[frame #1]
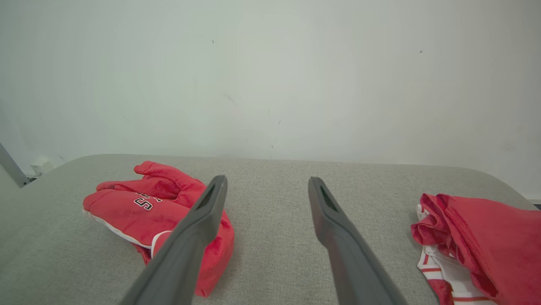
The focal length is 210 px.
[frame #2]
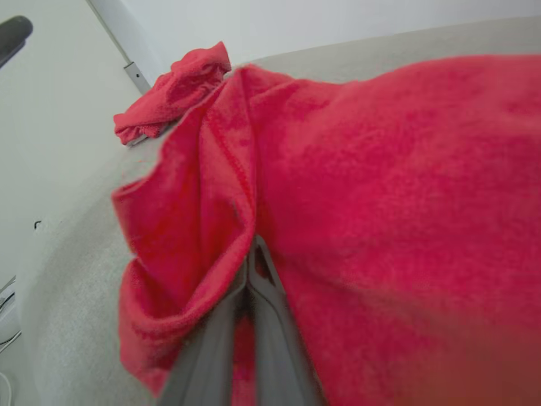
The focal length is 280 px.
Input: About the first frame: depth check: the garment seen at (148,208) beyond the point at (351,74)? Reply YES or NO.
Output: NO
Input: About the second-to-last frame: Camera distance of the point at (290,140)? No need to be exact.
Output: Approximately 713 millimetres.
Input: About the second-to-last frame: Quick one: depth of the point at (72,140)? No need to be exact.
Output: It's roughly 882 millimetres from the lens.
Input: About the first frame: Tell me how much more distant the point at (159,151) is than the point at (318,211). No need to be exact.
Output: The point at (159,151) is farther by 748 millimetres.
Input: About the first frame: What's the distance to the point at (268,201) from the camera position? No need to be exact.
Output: Somewhere near 335 millimetres.
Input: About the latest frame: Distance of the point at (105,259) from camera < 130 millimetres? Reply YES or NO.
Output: NO
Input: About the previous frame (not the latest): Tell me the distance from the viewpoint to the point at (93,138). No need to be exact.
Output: Close to 856 millimetres.
